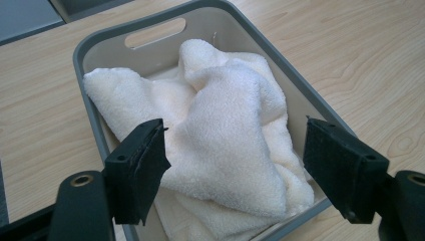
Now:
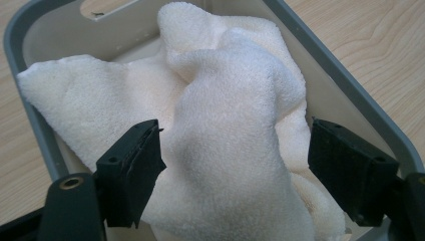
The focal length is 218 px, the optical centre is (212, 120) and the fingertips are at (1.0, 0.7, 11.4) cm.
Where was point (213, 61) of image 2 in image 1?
[219, 73]
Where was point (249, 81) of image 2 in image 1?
[242, 84]
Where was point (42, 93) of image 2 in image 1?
[100, 87]
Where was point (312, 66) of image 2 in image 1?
[291, 88]
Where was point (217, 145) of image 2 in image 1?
[219, 122]
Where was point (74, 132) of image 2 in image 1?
[118, 114]
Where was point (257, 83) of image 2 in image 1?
[247, 86]
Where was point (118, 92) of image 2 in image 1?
[148, 95]
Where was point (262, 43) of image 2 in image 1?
[254, 68]
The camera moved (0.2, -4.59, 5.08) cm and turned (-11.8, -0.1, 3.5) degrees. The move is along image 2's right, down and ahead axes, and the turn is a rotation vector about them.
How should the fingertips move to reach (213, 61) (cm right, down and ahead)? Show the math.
Match in image 1: (219, 73)
Lens distortion: small
With the camera's turn undone = (219, 73) rotated by (11.8, 0.1, -3.5) degrees = (215, 23)
Shift in y = 23 − 61 = -38 px
Pixels from centre = 23 − 120 = -97 px
Depth = (focal length × move down − pixels from centre × move ahead) ÷ shift = (218 × (-4.59) − (-97) × 5.08) ÷ (-38) = (-1000.62 − (-492.76)) ÷ (-38) = -507.86 ÷ (-38) = 13.4 cm
Right of the camera = (x − centre x) × depth ÷ focal length = (213 − 212) × 13.4 ÷ 218 = 0.1 cm
Down from the camera = (y − centre y) × depth ÷ focal length = (61 − 120) × 13.4 ÷ 218 = -3.6 cm
From the fingertips = (right, down, depth) − fingertips = (0.1, -3.6, 13.4) − (1.0, 0.7, 11.4) = (-0.9, -4.3, 2.0) cm
If I closed now, would that point be between the fingertips? no
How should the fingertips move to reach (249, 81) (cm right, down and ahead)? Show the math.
Match in image 1: (242, 84)
Lens distortion: small
With the camera's turn undone = (242, 84) rotated by (11.8, 0.1, -3.5) degrees = (240, 34)
Shift in y = 34 − 81 = -47 px
Pixels from centre = 34 − 120 = -86 px
Depth = (focal length × move down − pixels from centre × move ahead) ÷ shift = (218 × (-4.59) − (-86) × 5.08) ÷ (-47) = (-1000.62 − (-436.88)) ÷ (-47) = -563.74 ÷ (-47) = 12.0 cm
Right of the camera = (x − centre x) × depth ÷ focal length = (249 − 212) × 12.0 ÷ 218 = 2.0 cm
Down from the camera = (y − centre y) × depth ÷ focal length = (81 − 120) × 12.0 ÷ 218 = -2.1 cm
From the fingertips = (right, down, depth) − fingertips = (2.0, -2.1, 12.0) − (1.0, 0.7, 11.4) = (1.0, -2.8, 0.6) cm
If I closed now, would that point be between the fingertips? no
